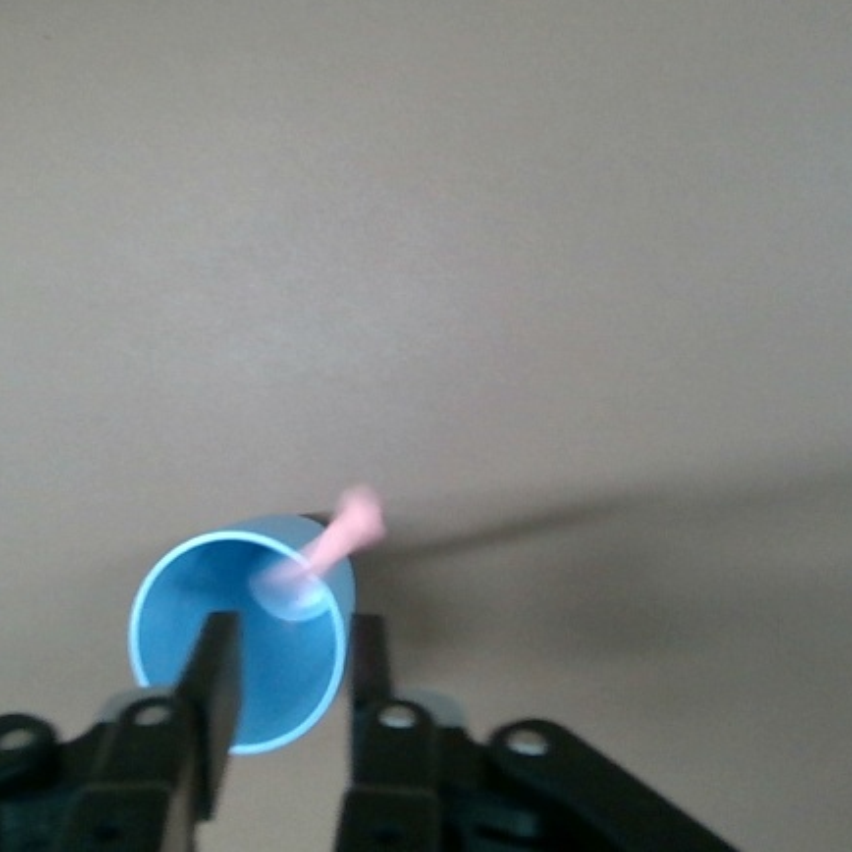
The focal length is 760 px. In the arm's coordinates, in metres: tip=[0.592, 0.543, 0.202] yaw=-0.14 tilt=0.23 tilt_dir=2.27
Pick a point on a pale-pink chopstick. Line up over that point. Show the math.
Pale-pink chopstick: at (338, 542)
Spot straight below the gripper: (394, 522)
Error right in the image: about -0.025 m
Error up in the image: about -0.009 m
Image right, in the arm's axes = (cos(yaw), sin(yaw)) = (cos(-0.14), sin(-0.14)) = (0.990, -0.140)
Image up, in the arm's axes = (-sin(yaw), cos(yaw)) = (0.140, 0.990)
Move = error right * image right + error up * image up = -0.025 * (0.990, -0.140) + (-0.009) * (0.140, 0.990) = (-0.026, -0.005) m
Goal = tip + move = (0.592, 0.543) + (-0.026, -0.005) = (0.566, 0.538) m
Distance to move = sqrt((-0.026)^2 + (-0.005)^2) = 0.026 m
Lined up before moving (within 0.02 m)? 0.026 >= 0.02, so no
